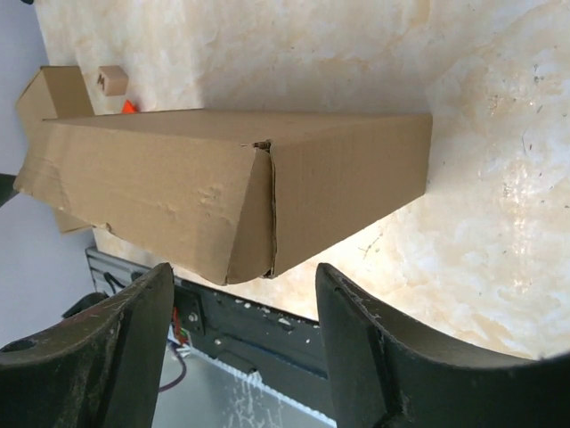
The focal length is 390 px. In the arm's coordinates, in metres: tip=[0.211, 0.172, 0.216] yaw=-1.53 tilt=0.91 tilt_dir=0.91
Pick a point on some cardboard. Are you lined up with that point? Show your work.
Cardboard: pixel (234, 191)
Spot straight below the gripper: (439, 180)
Offset right in the image ~ -0.019 m
Offset up in the image ~ 0.026 m, after correcting for the viewing angle (in raw pixels, the point is below the landing spot)
Image right, in the arm's axes = (cos(yaw), sin(yaw)) = (cos(-1.53), sin(-1.53)) = (0.041, -0.999)
Image up, in the arm's axes = (-sin(yaw), cos(yaw)) = (0.999, 0.041)
Move = offset right * image right + offset up * image up = -0.019 * (0.041, -0.999) + 0.026 * (0.999, 0.041) = (0.025, 0.020) m
New position = tip + move = (0.211, 0.172) + (0.025, 0.020) = (0.236, 0.192) m
Distance to move = sqrt(0.025**2 + 0.020**2) = 0.032 m
Lined up (within 0.02 m)? 0.032 >= 0.02, so no
